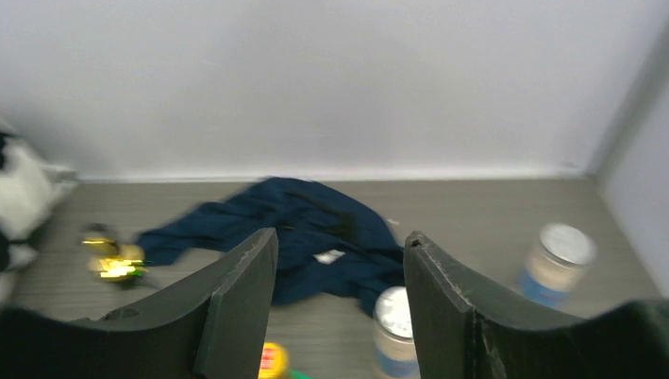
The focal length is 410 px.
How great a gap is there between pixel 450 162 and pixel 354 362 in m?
0.424

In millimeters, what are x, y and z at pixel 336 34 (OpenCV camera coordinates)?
(3, -236, 620)

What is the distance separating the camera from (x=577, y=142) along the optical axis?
75.3 cm

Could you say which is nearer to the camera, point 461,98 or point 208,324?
point 208,324

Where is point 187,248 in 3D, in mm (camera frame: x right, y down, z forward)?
(-241, 96, 675)

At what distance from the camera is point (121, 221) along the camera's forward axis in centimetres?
73.2

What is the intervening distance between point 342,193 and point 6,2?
0.577 metres

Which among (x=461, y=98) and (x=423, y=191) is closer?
(x=461, y=98)

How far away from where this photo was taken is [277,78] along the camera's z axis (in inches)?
26.53

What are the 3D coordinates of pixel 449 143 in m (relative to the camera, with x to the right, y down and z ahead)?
(0.216, -0.086, 0.757)

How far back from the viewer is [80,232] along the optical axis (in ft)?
2.350

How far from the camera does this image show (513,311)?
0.075 meters

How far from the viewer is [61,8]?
60.1 cm

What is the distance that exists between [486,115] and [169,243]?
0.584 m

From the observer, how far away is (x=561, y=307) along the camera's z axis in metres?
0.584

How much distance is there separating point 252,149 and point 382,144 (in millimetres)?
245

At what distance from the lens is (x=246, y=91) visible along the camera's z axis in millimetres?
689

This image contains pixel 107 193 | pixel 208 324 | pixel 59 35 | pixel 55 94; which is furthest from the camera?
pixel 107 193

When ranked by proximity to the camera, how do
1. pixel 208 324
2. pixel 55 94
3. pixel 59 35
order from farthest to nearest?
pixel 55 94, pixel 59 35, pixel 208 324

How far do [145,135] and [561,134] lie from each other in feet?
2.520

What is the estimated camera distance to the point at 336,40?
627mm

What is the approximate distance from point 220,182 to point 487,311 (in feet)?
2.505

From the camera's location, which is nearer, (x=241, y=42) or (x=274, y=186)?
(x=241, y=42)
